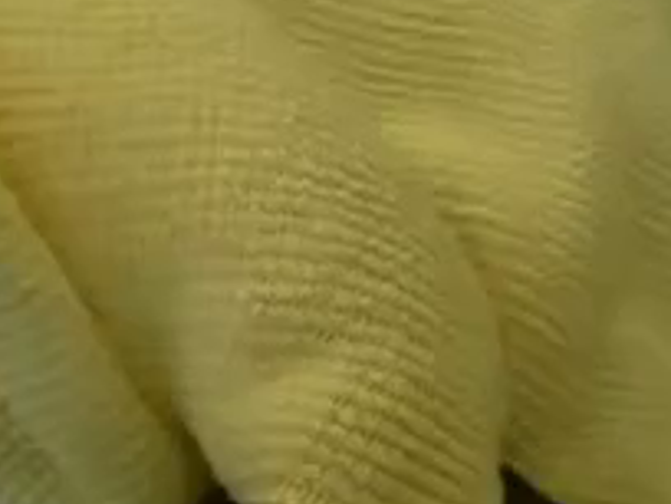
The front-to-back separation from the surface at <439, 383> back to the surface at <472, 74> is 3 centimeters.
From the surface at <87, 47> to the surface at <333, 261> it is 3 centimeters.
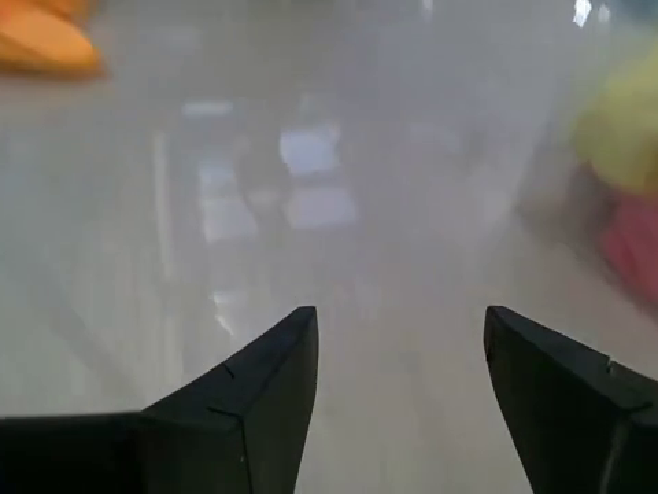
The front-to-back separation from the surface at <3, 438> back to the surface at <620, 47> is 35 centimeters.
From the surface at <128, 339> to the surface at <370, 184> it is 14 centimeters.
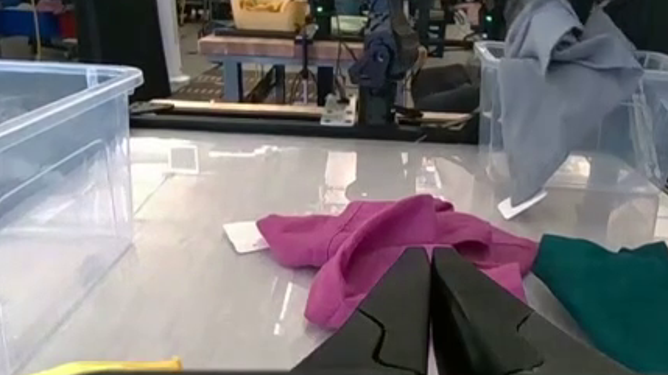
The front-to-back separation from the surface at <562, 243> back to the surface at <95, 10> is 286 centimeters.
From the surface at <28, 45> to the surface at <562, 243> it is 462 centimeters.
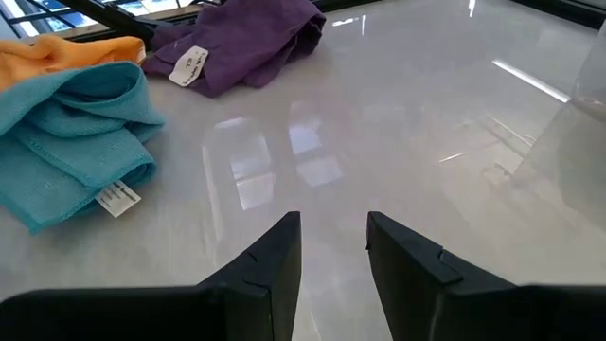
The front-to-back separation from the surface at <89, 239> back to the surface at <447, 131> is 5 centimeters.
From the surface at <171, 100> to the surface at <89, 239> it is 17 centimeters.
